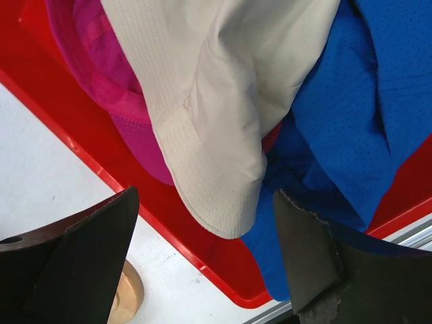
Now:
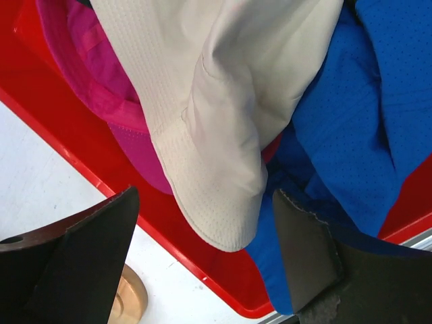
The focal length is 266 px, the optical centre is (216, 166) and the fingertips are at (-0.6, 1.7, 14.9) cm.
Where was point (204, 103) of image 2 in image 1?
[207, 88]
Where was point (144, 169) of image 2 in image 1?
[145, 158]
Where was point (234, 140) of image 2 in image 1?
[237, 123]
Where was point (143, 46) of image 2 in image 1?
[147, 36]
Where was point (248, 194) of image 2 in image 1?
[247, 179]
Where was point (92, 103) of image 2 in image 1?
[94, 93]
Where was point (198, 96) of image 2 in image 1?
[201, 80]
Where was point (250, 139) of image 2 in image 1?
[252, 122]
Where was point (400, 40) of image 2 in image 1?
[396, 28]
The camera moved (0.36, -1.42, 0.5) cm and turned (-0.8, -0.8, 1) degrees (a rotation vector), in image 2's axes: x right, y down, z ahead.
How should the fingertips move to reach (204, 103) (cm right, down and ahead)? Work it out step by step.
Same point in image 1: (207, 88)
Lens distortion: small
With the camera's turn undone = (207, 88) rotated by (0.8, 0.8, -1) degrees = (209, 84)
Disparity in y = 84 - 103 = -19 px
Pixels from centre = 84 - 166 = -82 px
Depth = (focal length × move down - pixels from centre × move ahead) / disparity = (266 × (-1.42) - (-82) × 0.5) / (-19) = (-377.72 - (-41)) / (-19) = -336.72 / (-19) = 17.7 cm
Right of the camera = (x - centre x) × depth / focal length = (204 - 216) × 17.7 / 266 = -0.8 cm
Down from the camera = (y - centre y) × depth / focal length = (103 - 166) × 17.7 / 266 = -4.2 cm
Offset = (right, down, depth) - fingertips = (-0.8, -4.2, 17.7) - (-0.6, 1.7, 14.9) = (-0.2, -5.9, 2.8) cm
Between the fingers? no
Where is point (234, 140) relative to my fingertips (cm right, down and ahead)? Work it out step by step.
Same point in image 1: (237, 123)
Lens distortion: small
With the camera's turn undone = (237, 123) rotated by (0.8, 0.8, -1) degrees = (240, 119)
Disparity in y = 119 - 140 = -21 px
Pixels from centre = 119 - 166 = -47 px
Depth = (focal length × move down - pixels from centre × move ahead) / disparity = (266 × (-1.42) - (-47) × 0.5) / (-21) = (-377.72 - (-23.5)) / (-21) = -354.22 / (-21) = 16.9 cm
Right of the camera = (x - centre x) × depth / focal length = (234 - 216) × 16.9 / 266 = 1.1 cm
Down from the camera = (y - centre y) × depth / focal length = (140 - 166) × 16.9 / 266 = -1.7 cm
Offset = (right, down, depth) - fingertips = (1.1, -1.7, 16.9) - (-0.6, 1.7, 14.9) = (1.7, -3.4, 2.0) cm
Between the fingers? no
